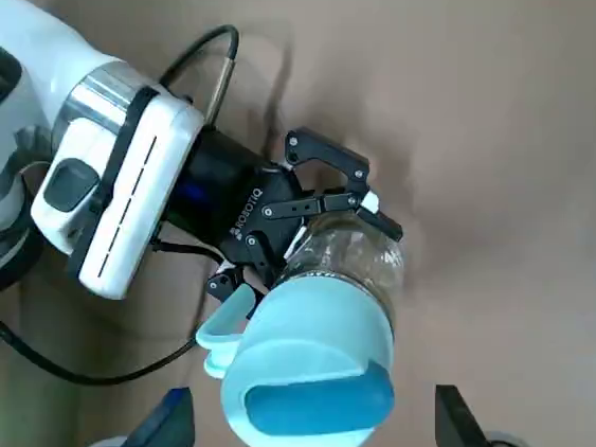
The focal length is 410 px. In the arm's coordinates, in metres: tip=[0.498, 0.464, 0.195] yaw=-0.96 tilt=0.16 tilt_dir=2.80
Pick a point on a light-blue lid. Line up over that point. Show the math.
Light-blue lid: pixel (308, 377)
Where the gripper would land: (317, 390)
Offset right in the picture ~ -0.001 m
Offset up in the picture ~ 0.013 m
Picture right, in the arm's axes = (cos(yaw), sin(yaw)) = (cos(-0.96), sin(-0.96)) = (0.574, -0.819)
Picture up, in the arm's axes = (-sin(yaw), cos(yaw)) = (0.819, 0.574)
Move = offset right * picture right + offset up * picture up = -0.001 * (0.574, -0.819) + 0.013 * (0.819, 0.574) = (0.010, 0.008) m
New position = tip + move = (0.498, 0.464) + (0.010, 0.008) = (0.508, 0.472) m
Distance to move = sqrt(0.010**2 + 0.008**2) = 0.013 m
Lined up already (within 0.02 m)? 0.013 < 0.02, so yes
